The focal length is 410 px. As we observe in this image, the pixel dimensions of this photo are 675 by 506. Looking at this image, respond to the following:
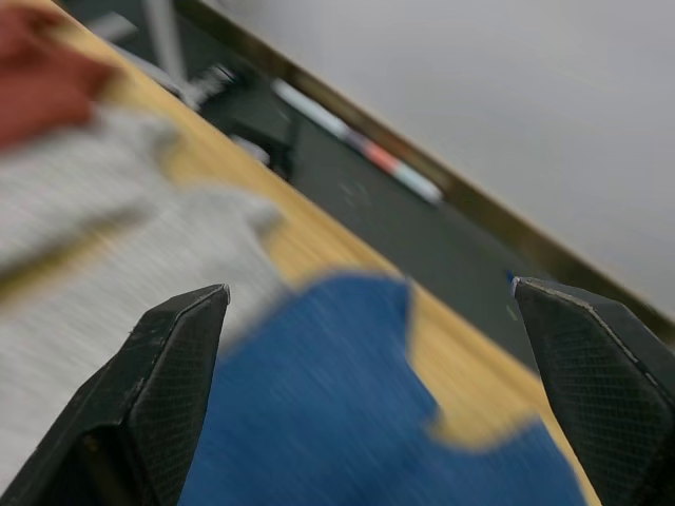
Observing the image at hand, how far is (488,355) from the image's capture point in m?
0.221

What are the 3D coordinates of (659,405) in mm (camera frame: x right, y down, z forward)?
(48, 23, 60)

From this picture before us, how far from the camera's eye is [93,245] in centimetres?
21.5

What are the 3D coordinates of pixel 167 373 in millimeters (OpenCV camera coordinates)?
(-29, 21, 69)

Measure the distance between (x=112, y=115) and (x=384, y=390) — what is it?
0.755 ft

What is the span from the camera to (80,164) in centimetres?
23.8

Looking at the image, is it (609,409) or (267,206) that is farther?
(267,206)

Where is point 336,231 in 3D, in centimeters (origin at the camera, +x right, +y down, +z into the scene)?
(0.0, -1.2, 25.5)

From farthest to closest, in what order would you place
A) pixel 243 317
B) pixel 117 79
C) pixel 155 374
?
pixel 117 79, pixel 243 317, pixel 155 374

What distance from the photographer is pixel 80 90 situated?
26.1 centimetres

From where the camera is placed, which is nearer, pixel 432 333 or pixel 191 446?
pixel 191 446

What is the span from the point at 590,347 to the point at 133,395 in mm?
78

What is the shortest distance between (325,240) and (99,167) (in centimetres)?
13.9

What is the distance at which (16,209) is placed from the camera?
0.701 feet

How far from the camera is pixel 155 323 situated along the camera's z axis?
0.076m

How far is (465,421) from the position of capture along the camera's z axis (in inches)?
7.60

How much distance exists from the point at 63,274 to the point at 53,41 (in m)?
0.198

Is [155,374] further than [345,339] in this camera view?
No

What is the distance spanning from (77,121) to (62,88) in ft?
0.116

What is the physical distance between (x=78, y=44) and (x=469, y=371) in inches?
13.80

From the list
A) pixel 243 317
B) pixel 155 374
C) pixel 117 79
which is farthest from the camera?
pixel 117 79

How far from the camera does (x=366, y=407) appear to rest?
184 millimetres

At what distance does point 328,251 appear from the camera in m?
0.245
